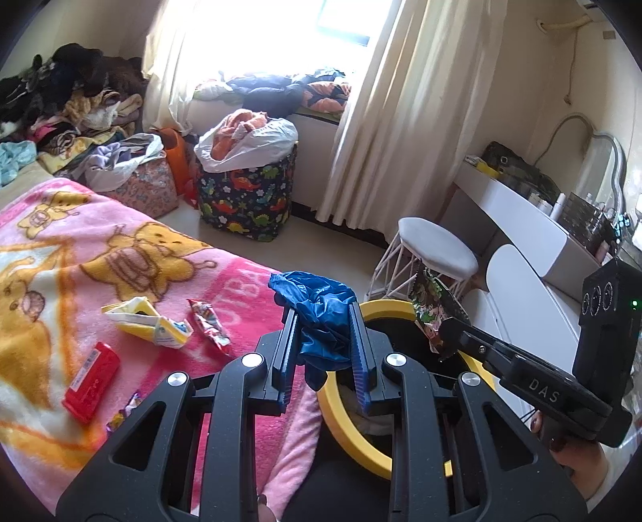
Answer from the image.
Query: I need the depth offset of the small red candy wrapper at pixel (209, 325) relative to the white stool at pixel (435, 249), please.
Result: roughly -533 millimeters
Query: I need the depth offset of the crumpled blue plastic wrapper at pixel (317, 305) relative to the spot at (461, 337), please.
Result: roughly -29 millimeters
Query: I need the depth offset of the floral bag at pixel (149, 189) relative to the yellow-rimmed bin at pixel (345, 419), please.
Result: roughly 857 millimeters
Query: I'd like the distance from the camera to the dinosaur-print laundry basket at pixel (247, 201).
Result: roughly 1112 millimeters
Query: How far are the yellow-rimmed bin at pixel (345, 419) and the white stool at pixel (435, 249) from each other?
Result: roughly 719 millimeters
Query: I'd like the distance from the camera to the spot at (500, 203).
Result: roughly 735 millimeters
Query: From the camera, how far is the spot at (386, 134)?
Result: roughly 1117 millimeters
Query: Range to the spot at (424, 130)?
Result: roughly 1074 millimeters
